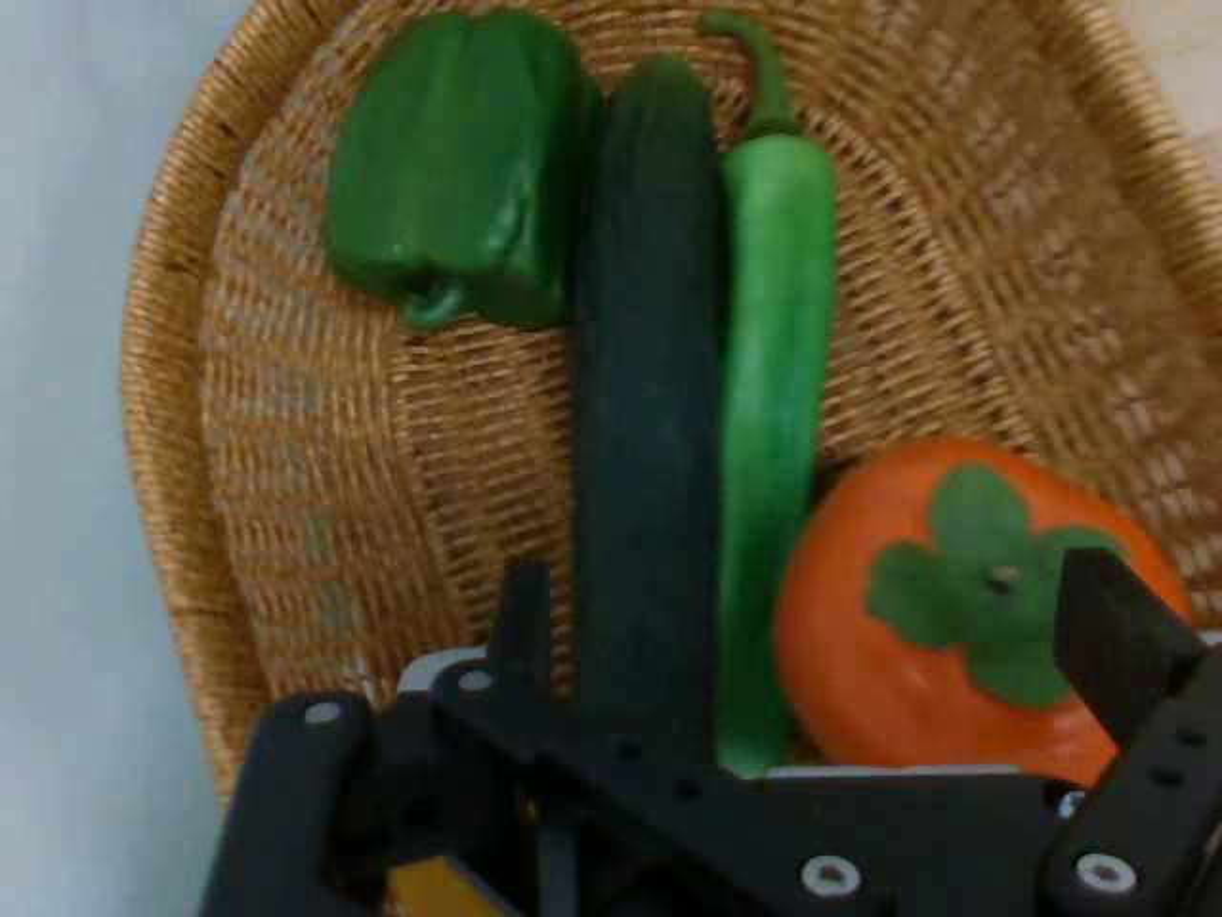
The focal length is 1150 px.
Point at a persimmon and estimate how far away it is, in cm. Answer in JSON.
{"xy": [955, 593], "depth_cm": 23.6}
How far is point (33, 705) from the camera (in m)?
0.37
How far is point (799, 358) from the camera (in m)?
0.30
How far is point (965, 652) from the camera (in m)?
0.23
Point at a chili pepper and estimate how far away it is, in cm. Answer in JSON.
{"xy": [776, 381], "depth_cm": 29.3}
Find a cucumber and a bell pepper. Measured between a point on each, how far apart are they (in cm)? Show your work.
Cucumber: at (650, 381), depth ≈ 27.7 cm
Bell pepper: at (457, 163), depth ≈ 29.2 cm
Gap in the image plane ≈ 7.4 cm
Depth gap = 29.2 - 27.7 = 1.5 cm
Distance = √(gap in the image plane² + depth gap²) = √(7.4² + 1.5²) = 7.6 cm
